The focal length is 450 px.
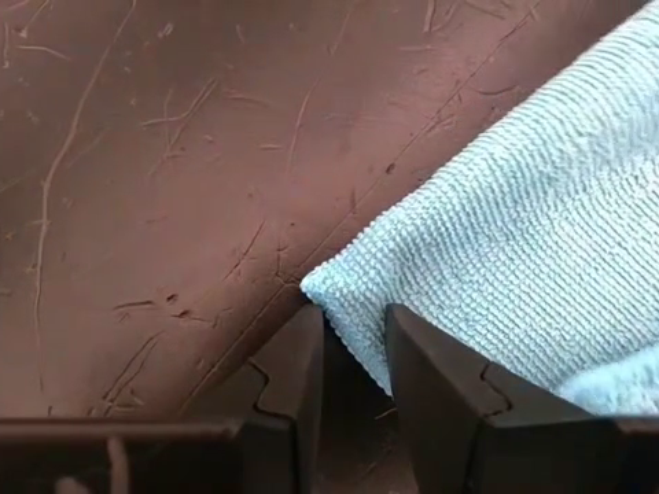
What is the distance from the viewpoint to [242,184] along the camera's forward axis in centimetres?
10.7

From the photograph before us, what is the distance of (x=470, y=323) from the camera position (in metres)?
0.109

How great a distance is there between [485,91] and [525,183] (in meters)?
0.025

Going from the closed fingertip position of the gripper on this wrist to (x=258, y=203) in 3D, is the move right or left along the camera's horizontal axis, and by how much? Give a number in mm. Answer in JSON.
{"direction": "left", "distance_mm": 23}

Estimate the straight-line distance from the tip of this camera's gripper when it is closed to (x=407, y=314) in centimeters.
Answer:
1.6

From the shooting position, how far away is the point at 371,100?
0.109m

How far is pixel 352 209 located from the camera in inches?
4.23

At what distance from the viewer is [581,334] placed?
110 millimetres

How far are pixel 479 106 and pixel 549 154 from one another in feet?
0.067

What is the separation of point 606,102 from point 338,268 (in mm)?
76

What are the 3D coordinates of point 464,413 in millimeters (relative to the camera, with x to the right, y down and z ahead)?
(19, 24, 63)

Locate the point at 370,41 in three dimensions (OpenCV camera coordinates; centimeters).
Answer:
(1.0, -5.1, 11.0)

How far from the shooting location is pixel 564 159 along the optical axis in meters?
0.109

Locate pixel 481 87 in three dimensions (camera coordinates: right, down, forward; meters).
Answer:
(0.037, -0.039, 0.110)

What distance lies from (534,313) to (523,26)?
0.071 metres

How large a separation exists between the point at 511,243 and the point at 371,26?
6.4 centimetres

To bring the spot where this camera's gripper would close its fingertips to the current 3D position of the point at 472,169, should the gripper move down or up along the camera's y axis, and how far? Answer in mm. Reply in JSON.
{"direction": "up", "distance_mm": 39}

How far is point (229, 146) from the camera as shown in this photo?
0.351ft

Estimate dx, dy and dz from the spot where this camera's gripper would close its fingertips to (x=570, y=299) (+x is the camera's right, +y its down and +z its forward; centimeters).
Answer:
(5.3, -0.7, 0.0)

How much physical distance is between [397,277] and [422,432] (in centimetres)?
3.7

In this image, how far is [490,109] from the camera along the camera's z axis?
0.110 m

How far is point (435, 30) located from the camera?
111 millimetres
